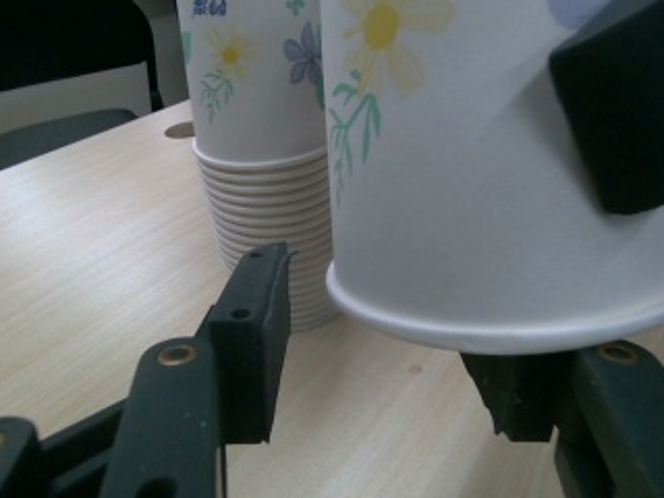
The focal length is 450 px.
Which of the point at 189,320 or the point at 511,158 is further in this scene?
the point at 189,320

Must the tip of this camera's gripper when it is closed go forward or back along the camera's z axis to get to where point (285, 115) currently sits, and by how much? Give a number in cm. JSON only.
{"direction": "forward", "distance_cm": 6.7}

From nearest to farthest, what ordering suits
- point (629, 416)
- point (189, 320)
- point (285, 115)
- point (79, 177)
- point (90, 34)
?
point (629, 416)
point (285, 115)
point (189, 320)
point (79, 177)
point (90, 34)

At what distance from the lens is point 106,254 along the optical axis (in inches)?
12.39

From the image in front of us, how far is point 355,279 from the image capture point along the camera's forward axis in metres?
0.097

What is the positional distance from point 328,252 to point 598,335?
0.170 meters

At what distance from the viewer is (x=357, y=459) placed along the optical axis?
7.41 inches

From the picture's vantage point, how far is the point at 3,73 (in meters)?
0.809

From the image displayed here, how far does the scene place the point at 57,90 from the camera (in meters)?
1.232

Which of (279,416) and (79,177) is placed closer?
(279,416)

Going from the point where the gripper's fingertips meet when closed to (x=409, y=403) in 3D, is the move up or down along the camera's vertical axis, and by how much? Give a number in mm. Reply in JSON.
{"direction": "down", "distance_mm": 64}

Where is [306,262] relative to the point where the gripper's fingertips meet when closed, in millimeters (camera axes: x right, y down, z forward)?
(-21, -1, 110)

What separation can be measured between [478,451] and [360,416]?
5.2 cm

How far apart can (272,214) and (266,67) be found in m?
0.063

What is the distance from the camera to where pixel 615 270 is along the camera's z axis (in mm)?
63

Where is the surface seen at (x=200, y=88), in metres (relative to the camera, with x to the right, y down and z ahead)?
(-0.053, -0.064, 0.179)

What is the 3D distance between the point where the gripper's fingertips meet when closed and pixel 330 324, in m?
0.141

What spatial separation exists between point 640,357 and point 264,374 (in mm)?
58

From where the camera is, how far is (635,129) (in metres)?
0.065

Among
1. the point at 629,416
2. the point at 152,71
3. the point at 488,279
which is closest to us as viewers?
the point at 629,416

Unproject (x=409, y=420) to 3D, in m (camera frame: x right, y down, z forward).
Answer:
(0.035, 0.077, 0.201)

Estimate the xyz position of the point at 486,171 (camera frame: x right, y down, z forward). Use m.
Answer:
(0.025, -0.012, 0.072)

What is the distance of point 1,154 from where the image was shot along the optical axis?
1030 mm

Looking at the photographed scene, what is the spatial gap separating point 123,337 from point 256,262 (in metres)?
0.191

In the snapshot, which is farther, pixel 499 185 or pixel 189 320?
pixel 189 320

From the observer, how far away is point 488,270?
7.7 centimetres

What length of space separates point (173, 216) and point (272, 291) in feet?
0.947
